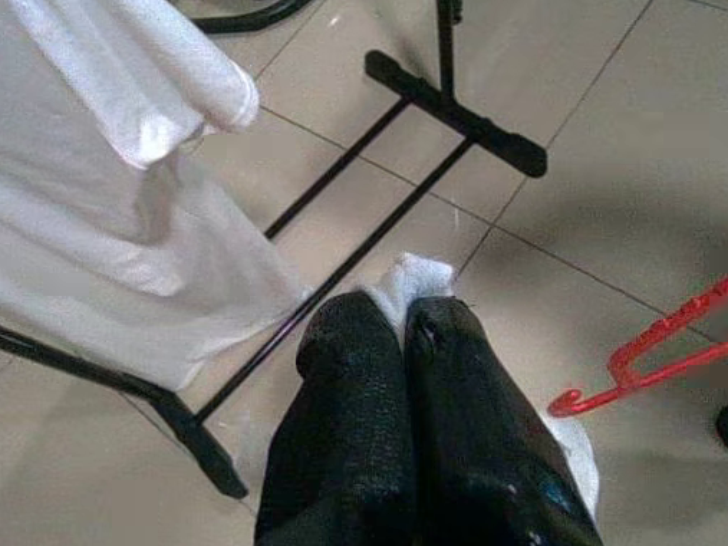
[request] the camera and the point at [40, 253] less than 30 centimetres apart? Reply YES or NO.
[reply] NO
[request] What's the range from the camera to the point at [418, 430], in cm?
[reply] 6.7 centimetres
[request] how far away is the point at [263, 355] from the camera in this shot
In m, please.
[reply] 0.842 metres
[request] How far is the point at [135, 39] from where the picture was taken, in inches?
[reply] 13.3 inches
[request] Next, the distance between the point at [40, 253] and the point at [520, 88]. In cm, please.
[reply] 80.8 centimetres
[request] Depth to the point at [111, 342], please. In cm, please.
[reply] 65.7 centimetres
